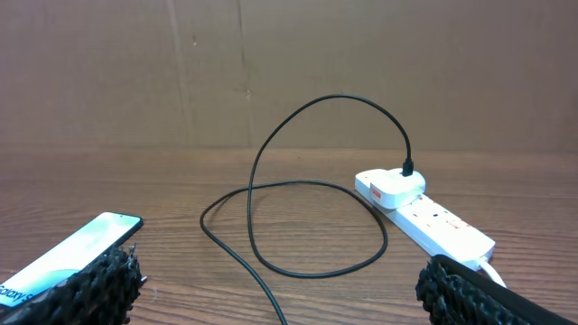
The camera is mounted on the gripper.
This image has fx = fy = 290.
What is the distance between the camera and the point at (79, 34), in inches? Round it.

~24 inches

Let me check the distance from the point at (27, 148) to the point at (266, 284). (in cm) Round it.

~76 centimeters

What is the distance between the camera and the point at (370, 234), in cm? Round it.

~38 centimeters

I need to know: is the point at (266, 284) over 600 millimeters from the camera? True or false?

false

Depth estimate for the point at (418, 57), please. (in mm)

~536 millimeters

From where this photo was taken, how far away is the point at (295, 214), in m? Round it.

~0.43 meters

